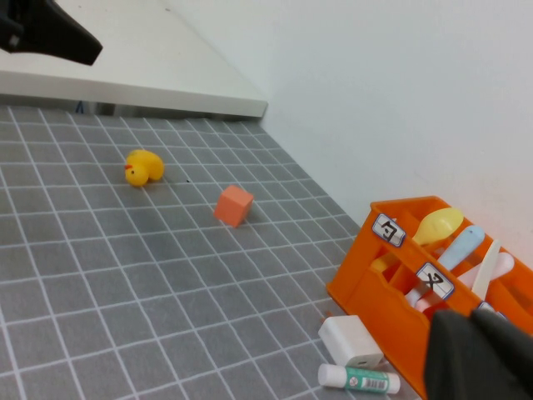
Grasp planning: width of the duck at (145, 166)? Looks like 49mm.
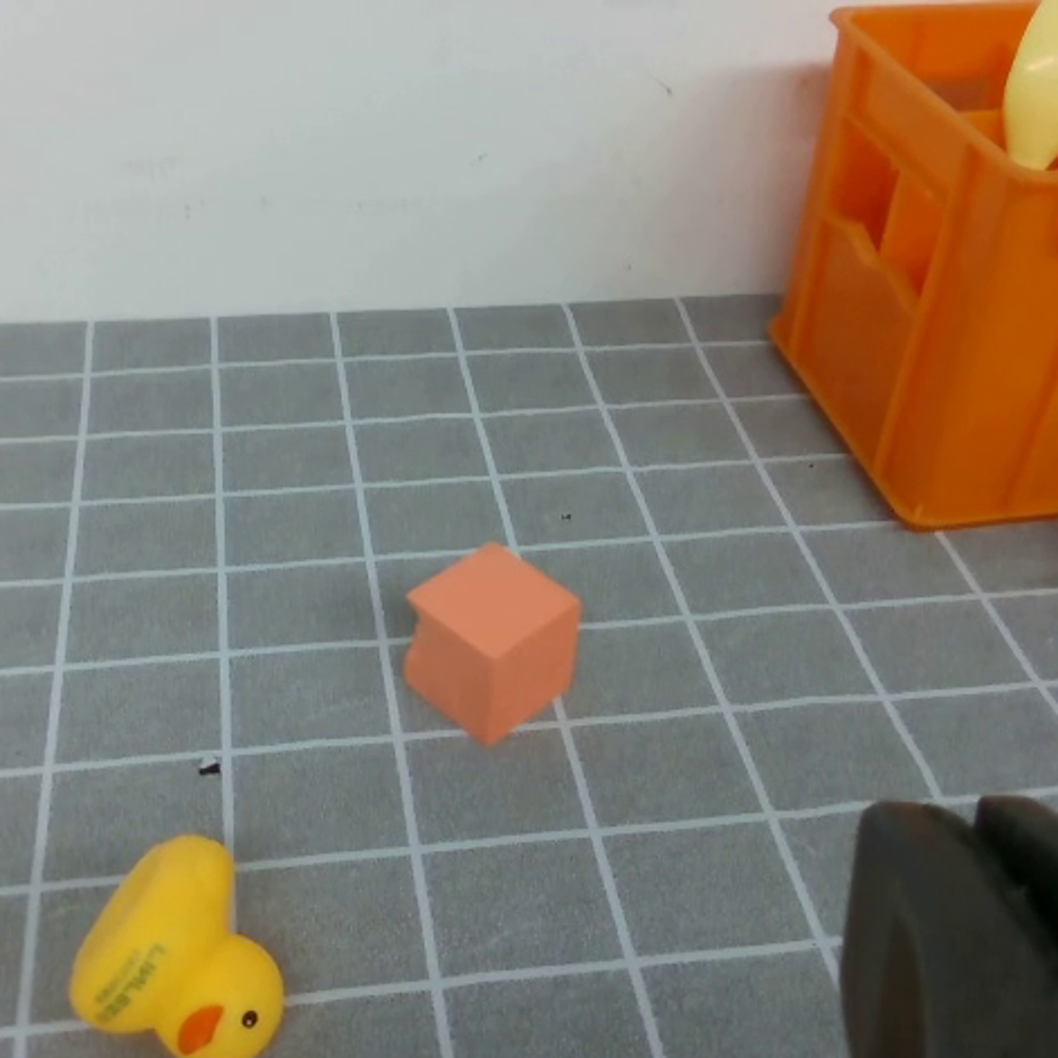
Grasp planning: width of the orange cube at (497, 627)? Looks like 53mm.
